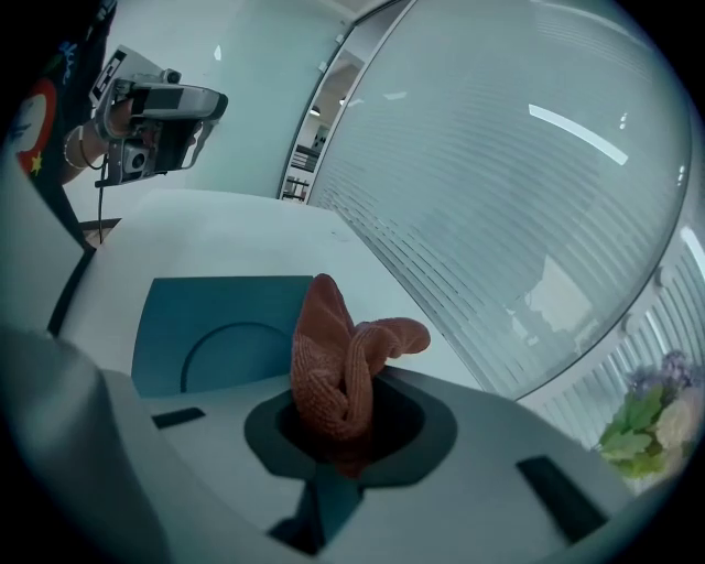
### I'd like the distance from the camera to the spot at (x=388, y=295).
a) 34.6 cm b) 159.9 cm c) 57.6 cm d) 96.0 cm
a

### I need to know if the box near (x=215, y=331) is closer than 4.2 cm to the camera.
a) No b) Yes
a

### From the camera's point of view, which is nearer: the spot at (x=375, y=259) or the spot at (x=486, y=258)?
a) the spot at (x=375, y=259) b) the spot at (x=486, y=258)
b

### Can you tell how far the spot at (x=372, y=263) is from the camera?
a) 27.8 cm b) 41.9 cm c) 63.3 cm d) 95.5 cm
b

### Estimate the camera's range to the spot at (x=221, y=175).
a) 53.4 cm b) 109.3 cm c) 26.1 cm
b

